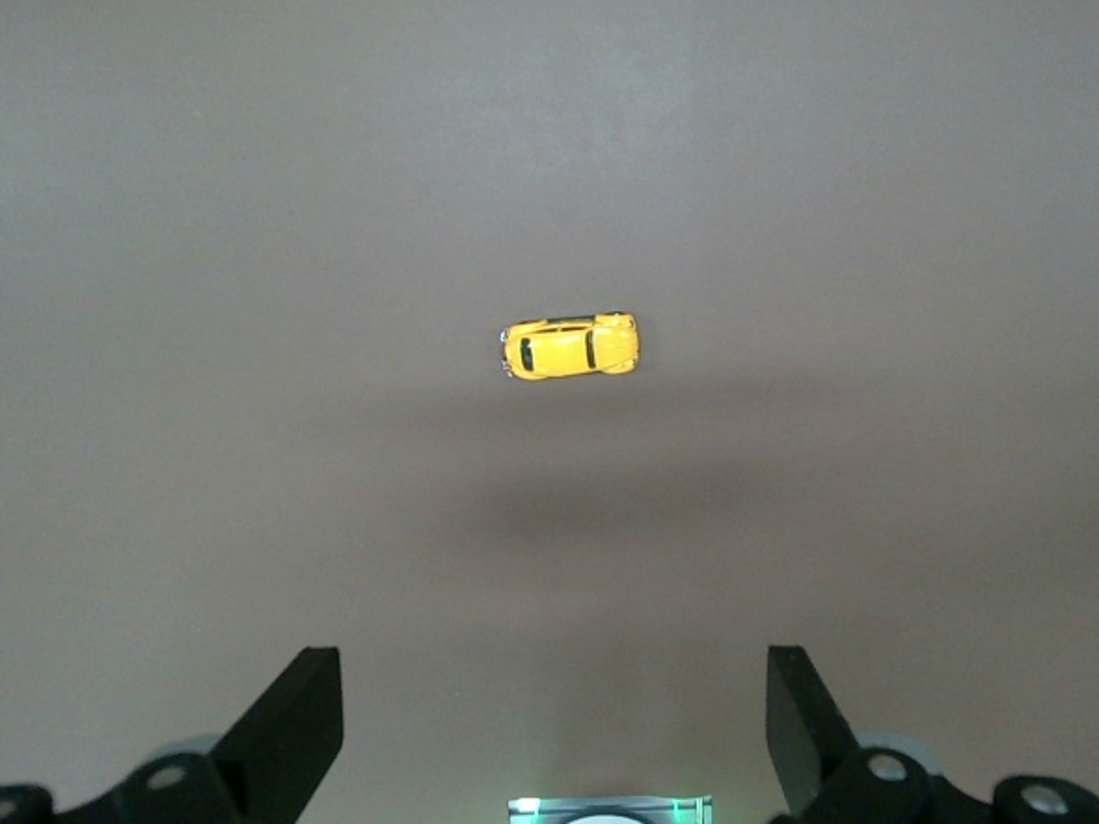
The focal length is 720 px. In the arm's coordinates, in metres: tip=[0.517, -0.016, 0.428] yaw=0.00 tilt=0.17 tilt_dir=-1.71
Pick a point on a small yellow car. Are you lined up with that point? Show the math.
Small yellow car: at (598, 343)
Where the gripper would land: (599, 331)
Error right in the picture ≈ -0.001 m
Error up in the picture ≈ -0.009 m
Picture right, in the arm's axes = (cos(yaw), sin(yaw)) = (cos(0.00), sin(0.00)) = (1.000, 0.000)
Picture up, in the arm's axes = (-sin(yaw), cos(yaw)) = (0.000, 1.000)
Move = error right × picture right + error up × picture up = -0.001 × (1.000, 0.000) + (-0.009) × (0.000, 1.000) = (-0.001, -0.009) m
New position = tip + move = (0.517, -0.016) + (-0.001, -0.009) = (0.516, -0.025) m
Distance to move = √((-0.001)² + (-0.009)²) = 0.009 m
Lined up (within 0.02 m)? 0.009 < 0.02, so yes
